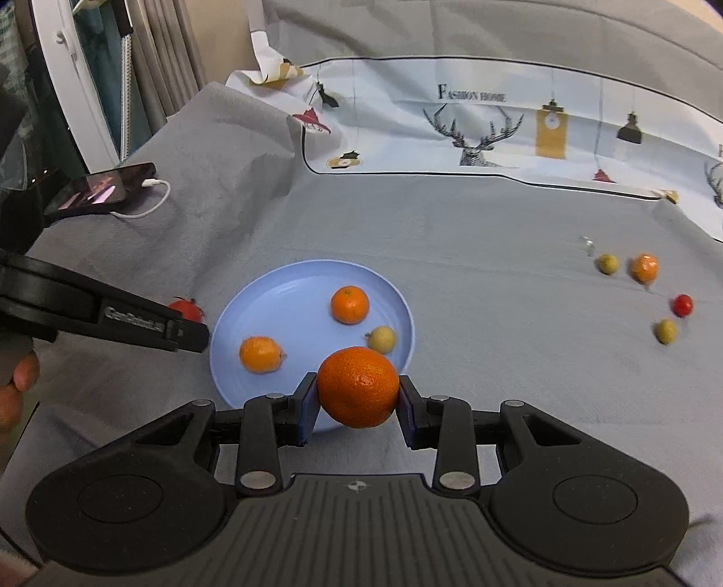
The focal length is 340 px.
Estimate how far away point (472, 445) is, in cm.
7.0
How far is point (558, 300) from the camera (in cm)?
33.8
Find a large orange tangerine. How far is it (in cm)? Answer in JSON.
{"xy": [358, 387], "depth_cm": 12.0}
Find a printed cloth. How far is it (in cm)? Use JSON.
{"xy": [497, 131], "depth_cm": 53.7}
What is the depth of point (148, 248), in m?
0.304
